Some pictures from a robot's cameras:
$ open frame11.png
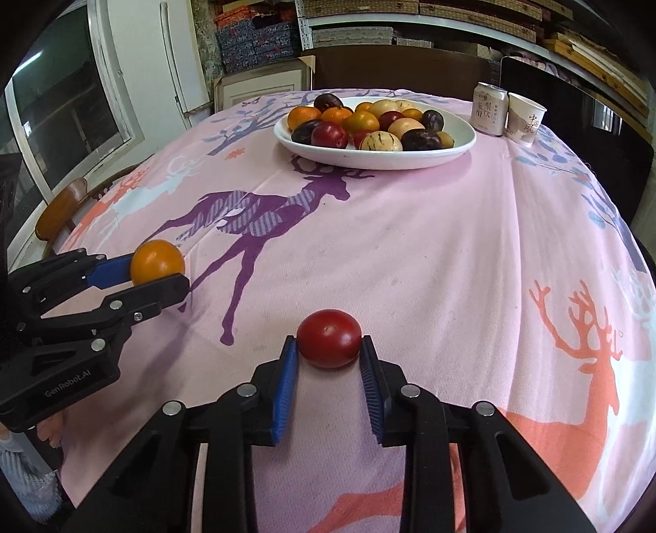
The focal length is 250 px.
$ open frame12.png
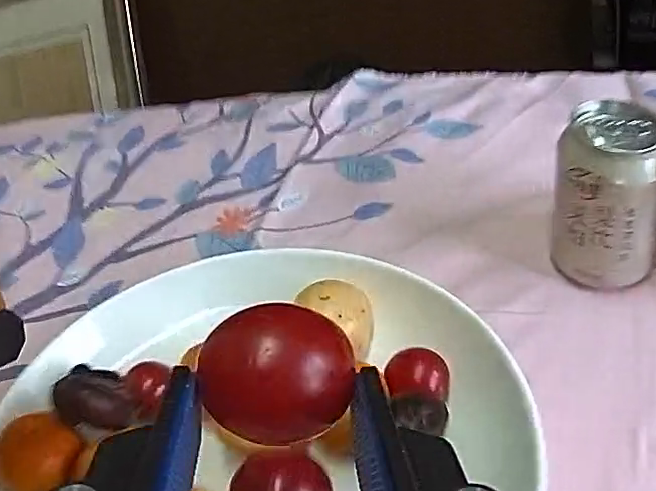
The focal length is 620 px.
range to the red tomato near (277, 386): 11.1 cm.
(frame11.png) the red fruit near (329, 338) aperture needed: 3.1 cm.
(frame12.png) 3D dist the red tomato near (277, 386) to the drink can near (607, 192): 23.1 cm.
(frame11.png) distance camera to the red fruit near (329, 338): 11.1 cm.
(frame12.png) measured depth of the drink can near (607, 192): 27.1 cm.
